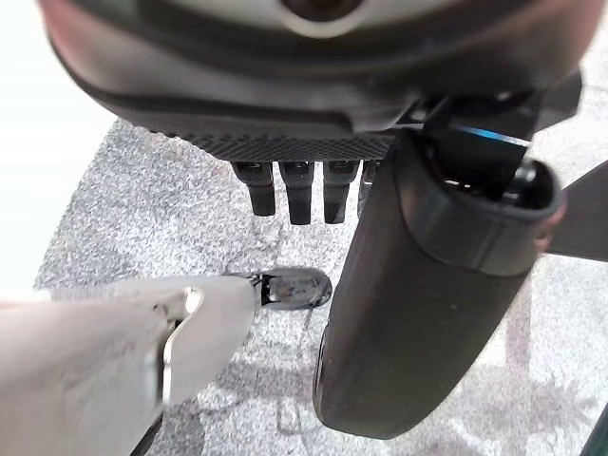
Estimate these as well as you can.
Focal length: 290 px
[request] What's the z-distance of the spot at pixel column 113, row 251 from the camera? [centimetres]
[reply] Approximately 46.6 cm
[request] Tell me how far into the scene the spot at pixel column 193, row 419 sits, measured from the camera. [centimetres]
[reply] Approximately 44.5 cm
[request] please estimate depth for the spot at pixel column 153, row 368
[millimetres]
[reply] Approximately 156 mm
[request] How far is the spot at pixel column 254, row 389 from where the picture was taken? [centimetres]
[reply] Approximately 45.6 cm
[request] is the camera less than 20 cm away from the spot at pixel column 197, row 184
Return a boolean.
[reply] False
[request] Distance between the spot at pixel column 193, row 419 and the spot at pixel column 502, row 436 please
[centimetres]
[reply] Approximately 49.6 cm
